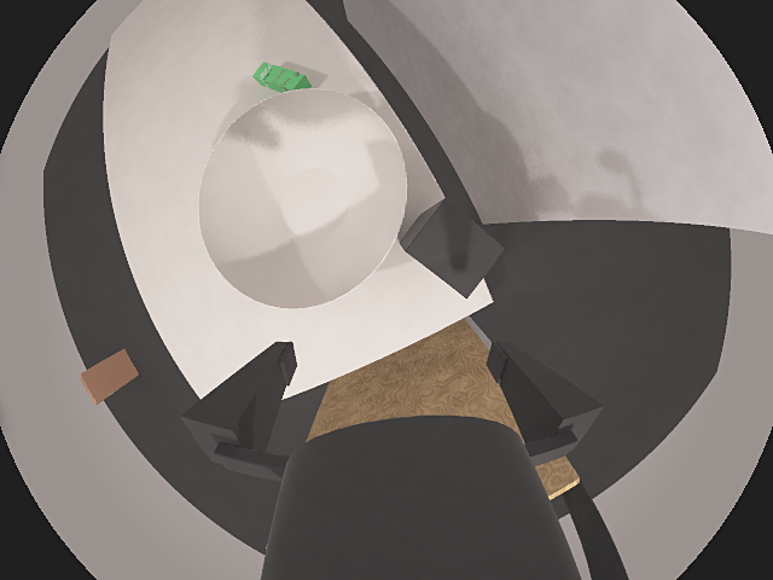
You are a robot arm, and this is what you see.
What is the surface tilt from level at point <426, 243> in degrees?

0

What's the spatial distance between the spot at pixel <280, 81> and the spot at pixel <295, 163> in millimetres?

134

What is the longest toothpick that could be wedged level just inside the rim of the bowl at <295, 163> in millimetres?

243

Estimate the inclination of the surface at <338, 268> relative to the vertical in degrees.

42

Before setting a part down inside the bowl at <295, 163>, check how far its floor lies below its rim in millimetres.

97

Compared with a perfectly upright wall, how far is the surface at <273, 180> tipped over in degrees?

57

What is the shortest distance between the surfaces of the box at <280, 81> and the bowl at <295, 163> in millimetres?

60

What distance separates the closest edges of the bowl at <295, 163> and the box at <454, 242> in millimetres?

8

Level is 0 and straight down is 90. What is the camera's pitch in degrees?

77

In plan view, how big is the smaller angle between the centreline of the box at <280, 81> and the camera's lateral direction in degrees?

33

